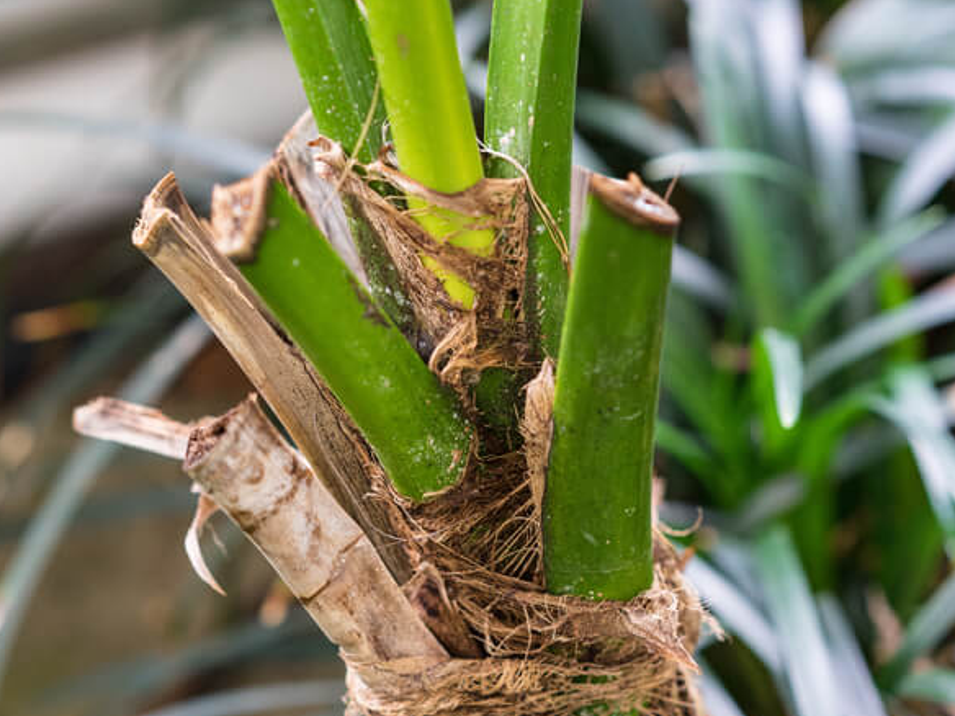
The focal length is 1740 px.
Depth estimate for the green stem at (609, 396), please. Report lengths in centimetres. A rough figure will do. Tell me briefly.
Its depth is about 39 cm.
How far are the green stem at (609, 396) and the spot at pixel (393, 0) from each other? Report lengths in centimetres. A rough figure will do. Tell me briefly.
Roughly 10 cm in a straight line.
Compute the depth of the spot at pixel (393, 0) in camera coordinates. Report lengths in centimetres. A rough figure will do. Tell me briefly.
Looks like 38 cm.
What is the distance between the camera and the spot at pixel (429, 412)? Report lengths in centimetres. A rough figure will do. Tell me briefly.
Depth: 42 cm.
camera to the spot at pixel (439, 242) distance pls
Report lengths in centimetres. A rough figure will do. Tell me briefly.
The spot at pixel (439, 242) sits about 41 cm away.
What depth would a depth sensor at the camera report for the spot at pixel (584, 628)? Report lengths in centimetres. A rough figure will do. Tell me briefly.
Maybe 43 cm.
